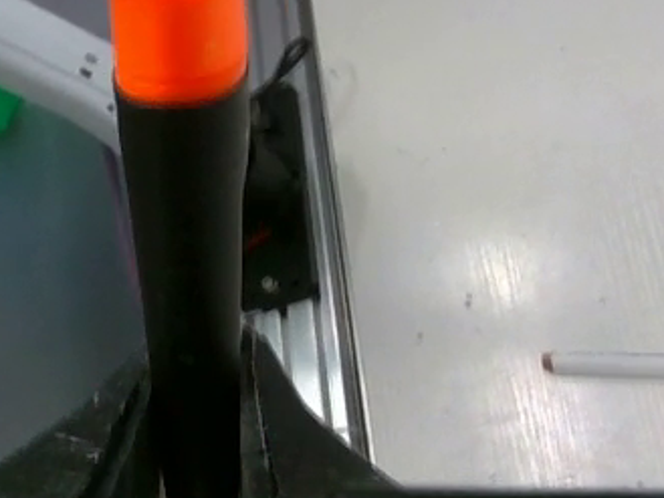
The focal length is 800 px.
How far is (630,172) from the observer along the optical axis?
0.521 m

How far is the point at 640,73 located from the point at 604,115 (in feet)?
0.114

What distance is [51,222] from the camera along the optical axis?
0.813 m

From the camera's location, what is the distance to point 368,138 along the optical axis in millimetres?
638

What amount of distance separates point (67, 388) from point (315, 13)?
1.355 ft

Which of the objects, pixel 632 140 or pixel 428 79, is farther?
pixel 428 79

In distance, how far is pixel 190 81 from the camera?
8.8 cm

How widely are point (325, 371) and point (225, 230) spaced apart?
0.484 m

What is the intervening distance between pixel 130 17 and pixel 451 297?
19.02 inches

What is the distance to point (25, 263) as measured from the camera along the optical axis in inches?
32.02

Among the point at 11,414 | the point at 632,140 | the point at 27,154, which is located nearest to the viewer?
the point at 632,140

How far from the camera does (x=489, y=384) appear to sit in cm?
51.9

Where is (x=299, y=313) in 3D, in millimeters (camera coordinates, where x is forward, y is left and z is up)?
(610, 26, -49)

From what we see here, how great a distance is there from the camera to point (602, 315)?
0.499 metres

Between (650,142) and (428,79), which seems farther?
(428,79)

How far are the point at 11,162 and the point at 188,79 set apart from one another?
0.885 m

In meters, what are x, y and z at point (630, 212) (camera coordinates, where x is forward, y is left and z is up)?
(0.512, -0.181, 0.022)

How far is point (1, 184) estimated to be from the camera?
88.8cm

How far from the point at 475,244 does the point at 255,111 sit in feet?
0.751

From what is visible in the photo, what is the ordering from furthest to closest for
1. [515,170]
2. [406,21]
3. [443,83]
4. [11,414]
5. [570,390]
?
1. [11,414]
2. [406,21]
3. [443,83]
4. [515,170]
5. [570,390]

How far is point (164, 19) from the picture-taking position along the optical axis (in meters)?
0.084

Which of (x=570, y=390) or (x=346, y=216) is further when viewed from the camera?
(x=346, y=216)

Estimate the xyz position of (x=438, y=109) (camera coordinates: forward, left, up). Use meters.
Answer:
(0.612, -0.079, 0.105)
